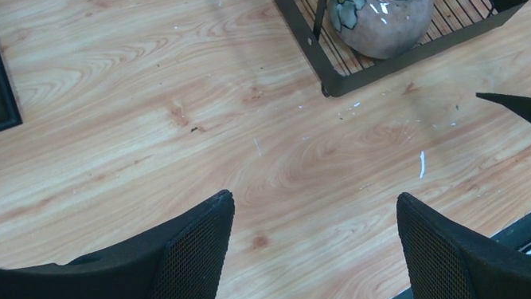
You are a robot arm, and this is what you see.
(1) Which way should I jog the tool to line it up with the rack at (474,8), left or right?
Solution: right
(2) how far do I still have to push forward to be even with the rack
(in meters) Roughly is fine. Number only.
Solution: 0.37
